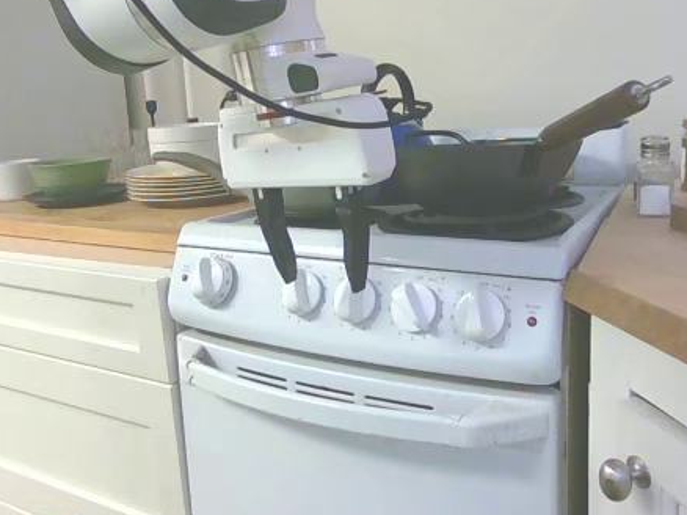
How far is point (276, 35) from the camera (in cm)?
51.5
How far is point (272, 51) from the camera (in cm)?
51.6
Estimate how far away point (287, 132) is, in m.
0.553
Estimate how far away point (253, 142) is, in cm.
58.7
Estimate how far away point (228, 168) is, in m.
0.617
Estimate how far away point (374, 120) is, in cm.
50.6
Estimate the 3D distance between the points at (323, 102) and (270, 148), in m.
0.093
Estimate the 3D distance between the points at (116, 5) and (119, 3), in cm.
0.4
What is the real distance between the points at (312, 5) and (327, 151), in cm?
12.9
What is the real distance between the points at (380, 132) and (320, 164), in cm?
6.1
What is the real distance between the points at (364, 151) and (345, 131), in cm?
2.3
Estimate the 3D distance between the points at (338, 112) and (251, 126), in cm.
11.9
